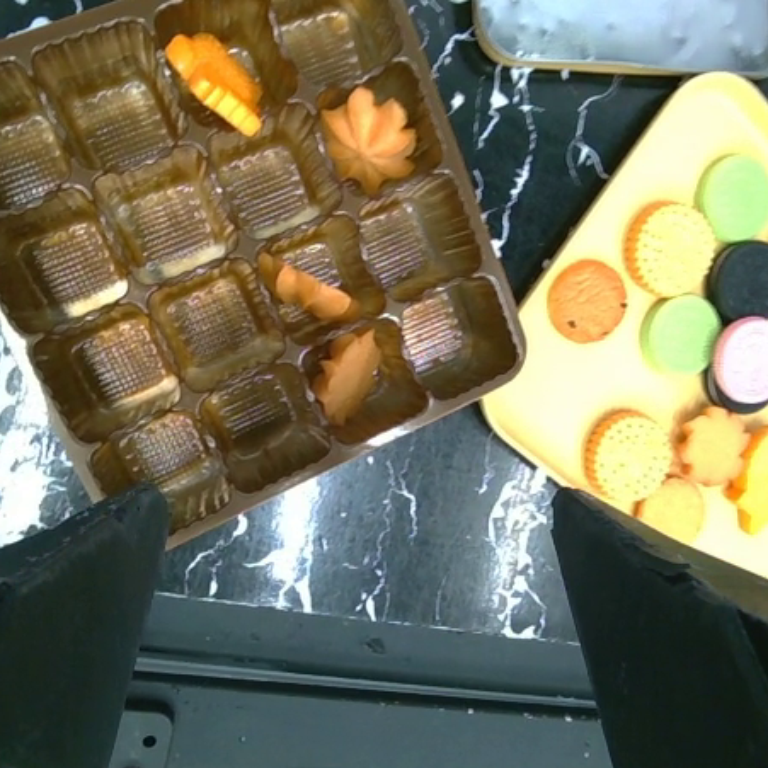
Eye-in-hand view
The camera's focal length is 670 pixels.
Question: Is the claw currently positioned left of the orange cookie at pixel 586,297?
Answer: Yep.

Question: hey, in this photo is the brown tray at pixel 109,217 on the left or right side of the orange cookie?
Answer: Left.

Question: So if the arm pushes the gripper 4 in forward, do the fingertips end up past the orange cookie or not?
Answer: Nope.

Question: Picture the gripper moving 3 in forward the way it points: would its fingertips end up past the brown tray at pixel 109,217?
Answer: Nope.

